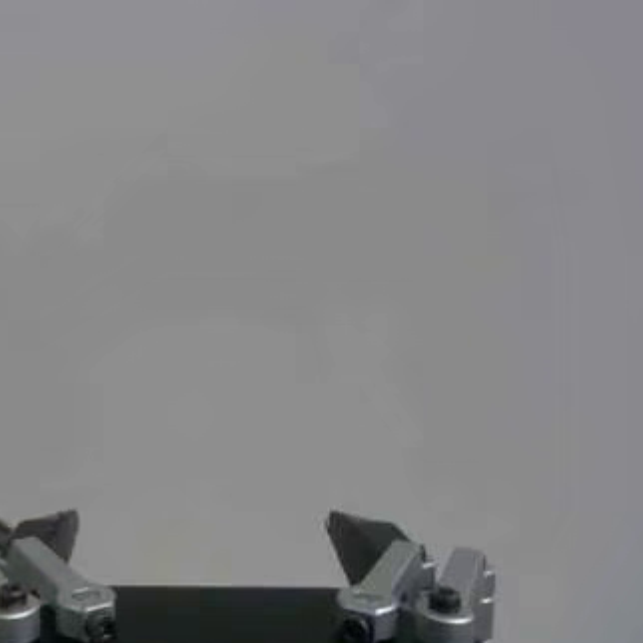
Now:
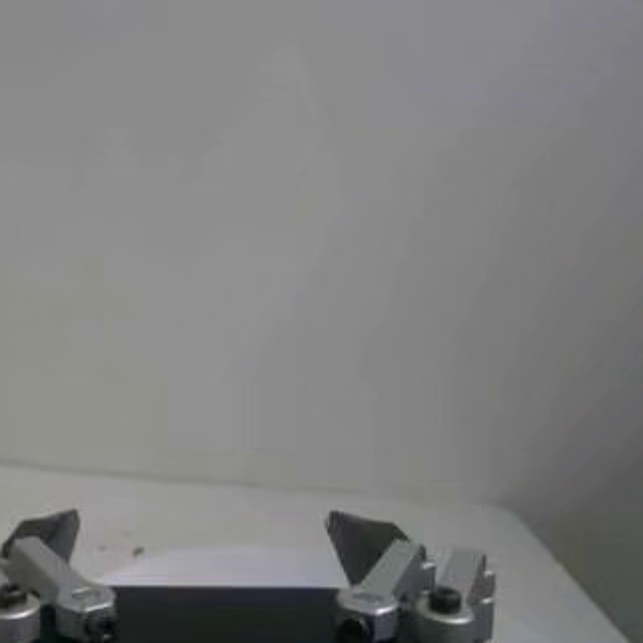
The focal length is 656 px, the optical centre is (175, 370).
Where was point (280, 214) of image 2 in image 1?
[583, 540]
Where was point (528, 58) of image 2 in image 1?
out of view
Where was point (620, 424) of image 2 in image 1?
out of view
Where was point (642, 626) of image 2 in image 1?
out of view
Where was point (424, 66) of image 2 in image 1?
out of view
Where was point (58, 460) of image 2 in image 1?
out of view
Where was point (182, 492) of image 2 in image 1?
out of view
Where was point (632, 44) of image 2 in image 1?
out of view
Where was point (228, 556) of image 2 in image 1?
out of view
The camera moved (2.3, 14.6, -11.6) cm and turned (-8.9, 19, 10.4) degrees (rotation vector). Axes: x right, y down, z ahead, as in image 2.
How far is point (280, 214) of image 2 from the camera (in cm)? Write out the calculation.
In image 1: (583, 540)
Lens distortion: small
Corrected for the turn = (583, 540) rotated by (8.9, -19, -10.4) degrees = (332, 373)
Parallax in y = 373 − 214 = 159 px
Pixels from centre = 373 − 370 = 3 px
Depth = (focal length × move down − pixels from centre × move ahead) / parallax = (656 × 14.6 − 3 × (-11.6)) / 159 = (9577.6 − (-34.8)) / 159 = 9612.4 / 159 = 60.5 cm
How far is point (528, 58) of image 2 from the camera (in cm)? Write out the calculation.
In image 1: out of view, so can't triangulate
Depth ≈ 54.5 cm
